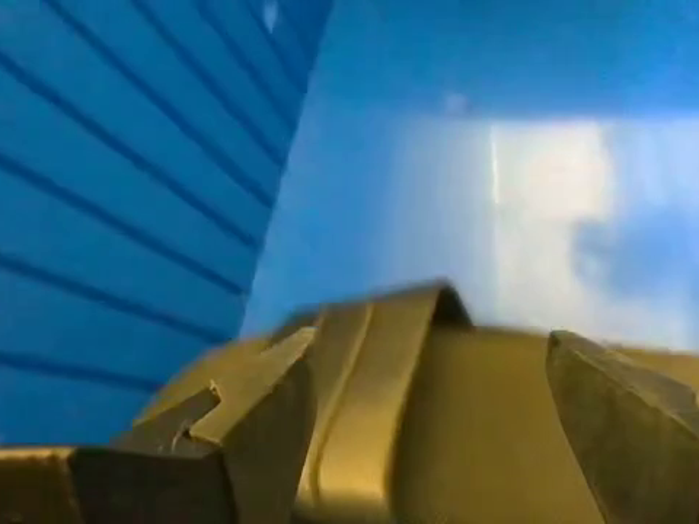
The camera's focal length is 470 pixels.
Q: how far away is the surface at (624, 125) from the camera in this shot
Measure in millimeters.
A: 254mm
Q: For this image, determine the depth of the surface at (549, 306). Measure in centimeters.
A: 23.6cm
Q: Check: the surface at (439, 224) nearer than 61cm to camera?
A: yes
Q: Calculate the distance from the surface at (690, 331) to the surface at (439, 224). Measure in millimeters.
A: 139mm
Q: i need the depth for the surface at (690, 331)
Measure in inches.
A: 8.2in
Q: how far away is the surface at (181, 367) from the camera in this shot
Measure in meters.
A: 0.248m
